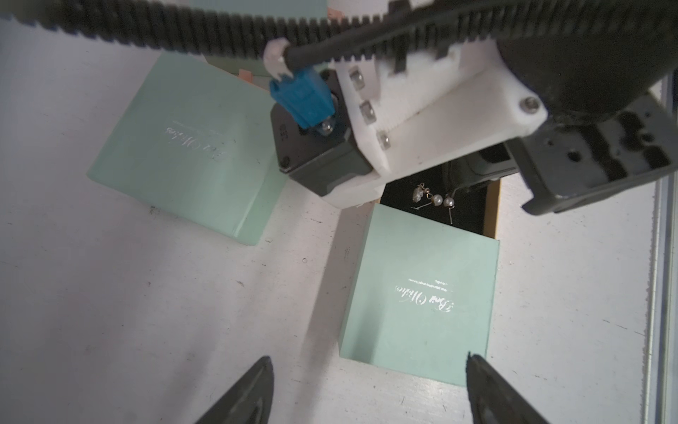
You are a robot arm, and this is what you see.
the mint-green jewelry box near (417, 315) how wide
(Unit: centimeters) -> 9.2
